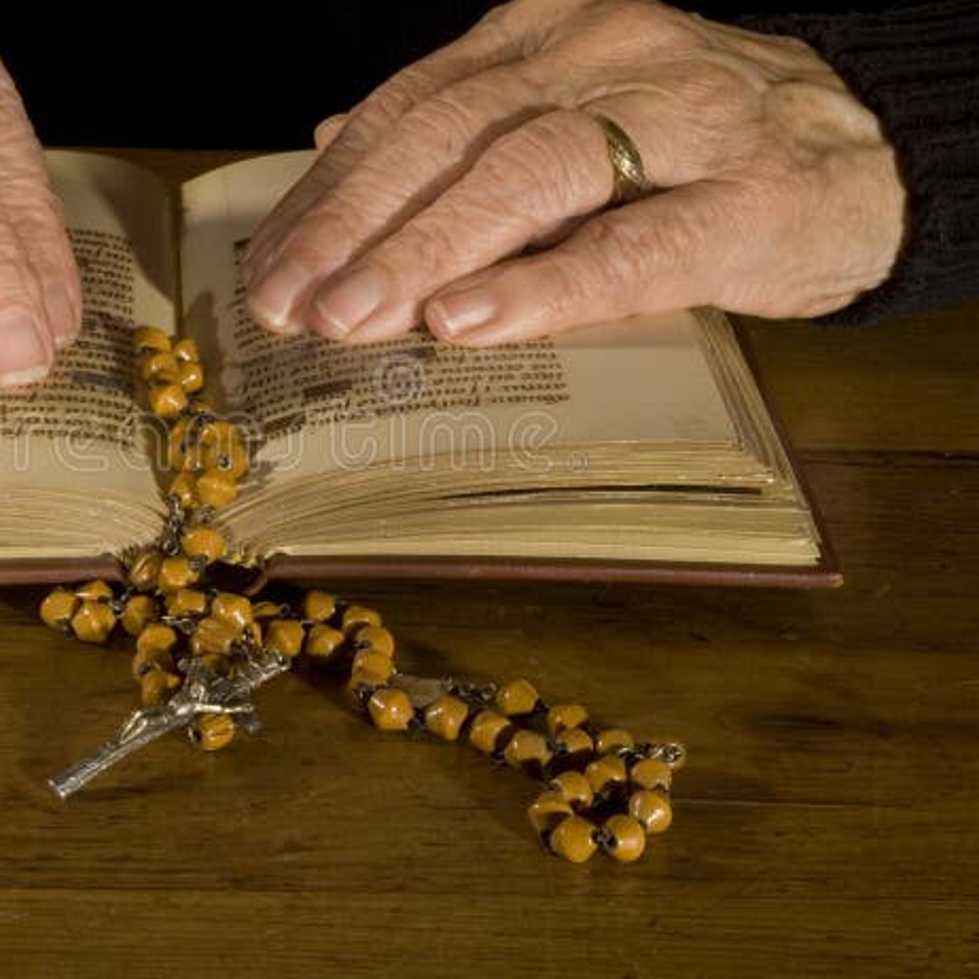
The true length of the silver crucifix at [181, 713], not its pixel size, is 0.048 m.
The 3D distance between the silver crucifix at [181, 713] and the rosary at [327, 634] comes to 0.033 m.
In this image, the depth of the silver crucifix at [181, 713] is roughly 0.452 m.
